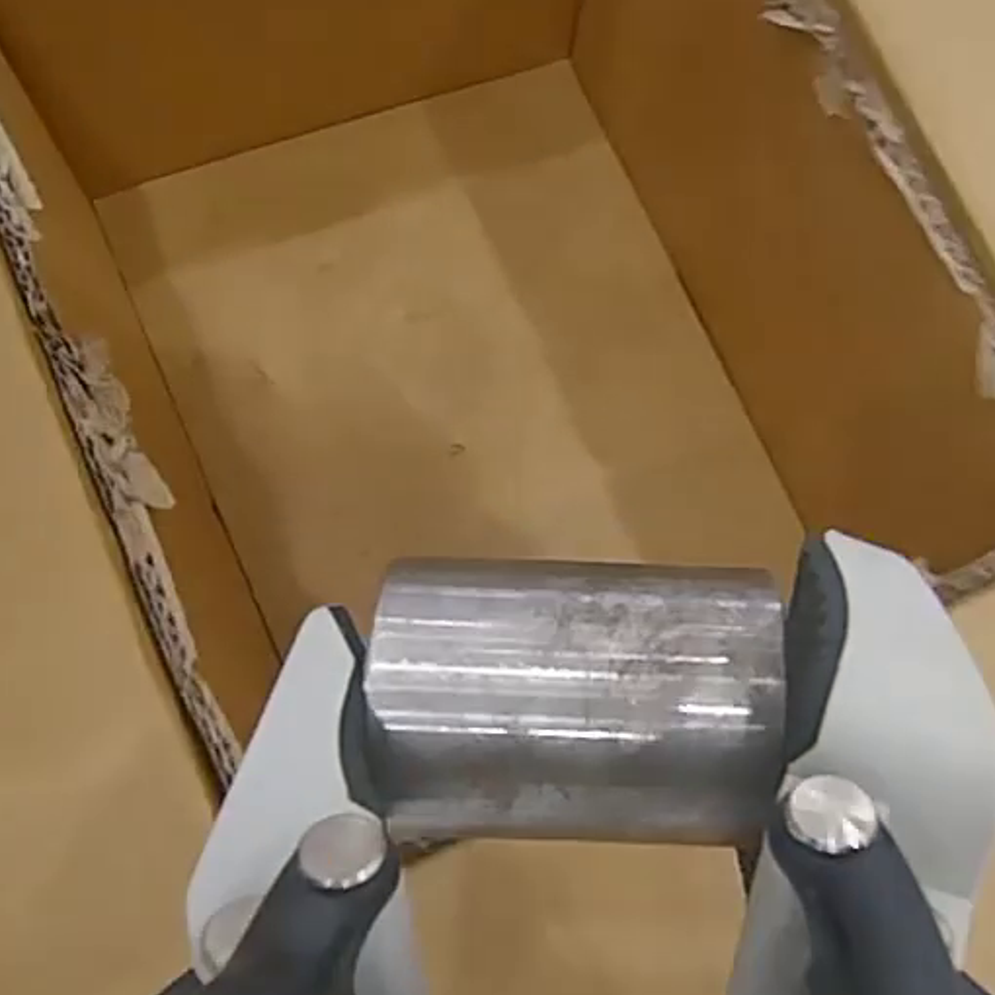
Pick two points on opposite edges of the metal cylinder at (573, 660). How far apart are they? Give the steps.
True span: about 3.2 cm
Edges: (572, 837), (574, 564)
Span in the image = sqrt((574 - 572)^2 + (837 - 564)^2) = 273 px
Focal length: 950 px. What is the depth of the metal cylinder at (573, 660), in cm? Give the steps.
Distance from the camera = focal length * true span / span in the image = 950 * 3.2 / 273 = 11.1 cm
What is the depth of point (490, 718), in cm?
10.6
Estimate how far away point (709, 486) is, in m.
0.395
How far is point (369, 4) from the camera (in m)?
0.342
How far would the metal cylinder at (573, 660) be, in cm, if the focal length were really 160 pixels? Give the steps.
Distance from the camera = focal length * true span / span in the image = 160 * 3.2 / 273 = 1.9 cm
